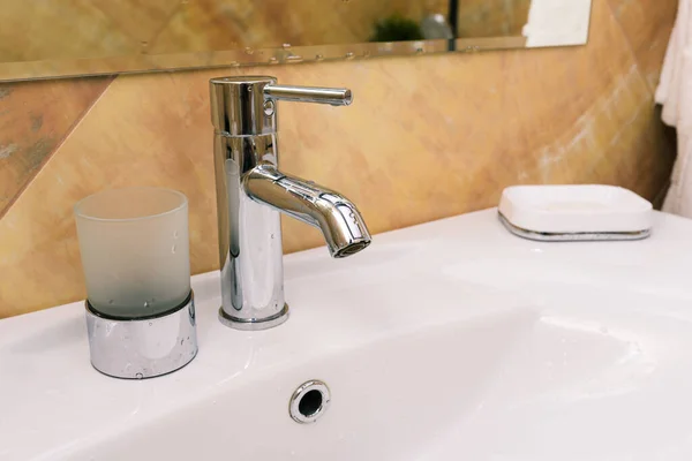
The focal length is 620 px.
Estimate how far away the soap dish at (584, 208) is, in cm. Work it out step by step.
Edges: (498, 212), (652, 212)
True span: about 17.0 cm
Span in pixels = 652 - 498 = 154 px
Distance = focal length * true span / span in pixels = 620 * 17.0 / 154 = 68.4 cm
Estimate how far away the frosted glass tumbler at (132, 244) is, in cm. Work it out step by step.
Edges: (132, 187), (132, 319)
True span: about 9.2 cm
Span in pixels = 319 - 187 = 132 px
Distance = focal length * true span / span in pixels = 620 * 9.2 / 132 = 43.2 cm
